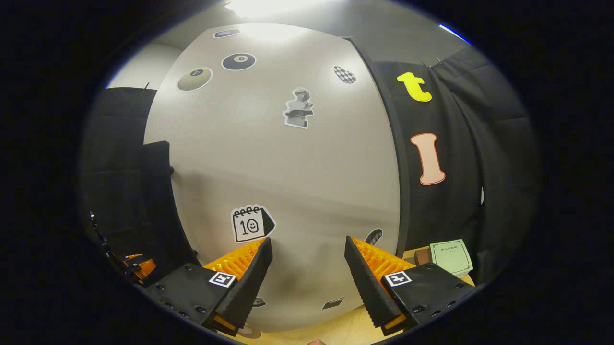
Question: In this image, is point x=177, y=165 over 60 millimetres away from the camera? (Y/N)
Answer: Y

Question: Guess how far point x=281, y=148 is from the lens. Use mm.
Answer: 160 millimetres

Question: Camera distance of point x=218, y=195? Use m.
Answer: 0.123 metres

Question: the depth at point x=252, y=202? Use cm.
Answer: 13.9 centimetres

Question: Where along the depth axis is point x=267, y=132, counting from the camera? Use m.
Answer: 0.152 metres

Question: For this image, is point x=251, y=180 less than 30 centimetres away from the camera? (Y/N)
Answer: Y

